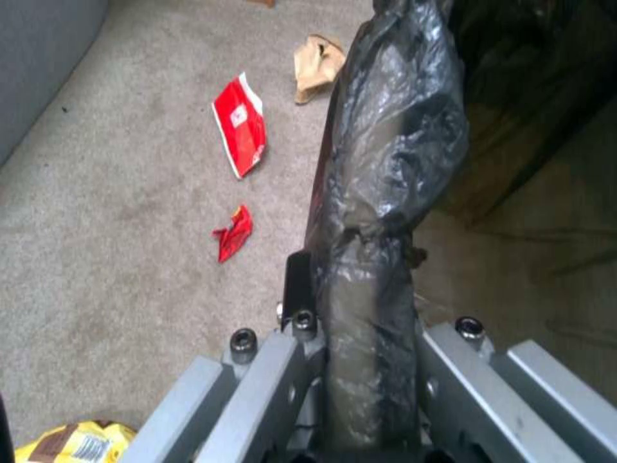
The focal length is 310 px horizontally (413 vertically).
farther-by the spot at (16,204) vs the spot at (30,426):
10.8 centimeters
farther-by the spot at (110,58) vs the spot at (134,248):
19.3 centimeters
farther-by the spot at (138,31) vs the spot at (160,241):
24.1 centimeters
